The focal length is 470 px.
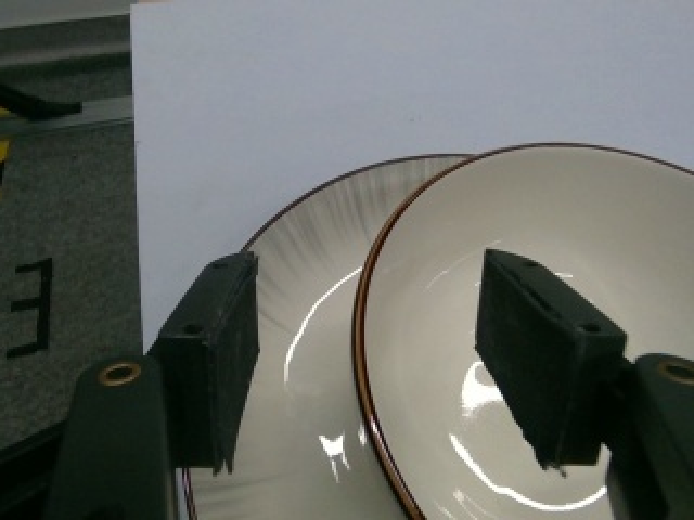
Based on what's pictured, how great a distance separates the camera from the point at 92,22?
1157mm

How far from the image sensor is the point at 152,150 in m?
0.217

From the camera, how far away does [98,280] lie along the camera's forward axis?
0.819m

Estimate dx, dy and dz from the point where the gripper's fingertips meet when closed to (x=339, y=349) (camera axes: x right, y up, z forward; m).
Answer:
(-0.006, -0.024, 0.049)

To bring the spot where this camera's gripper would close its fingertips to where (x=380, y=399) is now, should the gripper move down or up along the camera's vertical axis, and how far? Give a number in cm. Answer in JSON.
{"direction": "down", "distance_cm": 3.8}

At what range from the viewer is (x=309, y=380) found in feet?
0.511

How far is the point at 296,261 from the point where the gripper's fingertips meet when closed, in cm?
5.3

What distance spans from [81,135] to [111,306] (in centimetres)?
45.5

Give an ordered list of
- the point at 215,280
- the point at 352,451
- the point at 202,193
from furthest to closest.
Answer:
the point at 202,193 > the point at 352,451 > the point at 215,280

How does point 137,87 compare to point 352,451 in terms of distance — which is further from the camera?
point 137,87

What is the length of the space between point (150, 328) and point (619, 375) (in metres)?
0.149

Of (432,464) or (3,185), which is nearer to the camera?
(432,464)

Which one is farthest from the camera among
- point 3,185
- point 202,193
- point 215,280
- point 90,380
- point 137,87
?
point 3,185

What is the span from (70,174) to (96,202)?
0.344 ft

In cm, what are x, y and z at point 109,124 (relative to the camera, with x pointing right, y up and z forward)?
(-53.6, 30.6, 102.9)

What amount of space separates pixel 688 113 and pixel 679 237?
162 millimetres

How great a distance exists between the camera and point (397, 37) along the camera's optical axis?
277mm

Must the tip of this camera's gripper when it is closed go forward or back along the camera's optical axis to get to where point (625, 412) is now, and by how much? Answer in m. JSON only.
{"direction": "back", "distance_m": 0.046}

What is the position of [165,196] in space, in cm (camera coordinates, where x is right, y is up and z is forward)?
(-8.0, 2.8, 20.3)

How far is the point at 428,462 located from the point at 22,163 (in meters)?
1.113

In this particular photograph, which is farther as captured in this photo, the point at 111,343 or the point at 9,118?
the point at 9,118

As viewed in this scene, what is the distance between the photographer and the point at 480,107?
9.73 inches

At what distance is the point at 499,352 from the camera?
0.303 feet

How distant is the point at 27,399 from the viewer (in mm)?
706

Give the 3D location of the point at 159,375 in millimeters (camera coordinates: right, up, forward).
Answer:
(-26, -16, 64)

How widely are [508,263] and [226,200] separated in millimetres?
142

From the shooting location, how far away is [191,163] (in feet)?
0.702
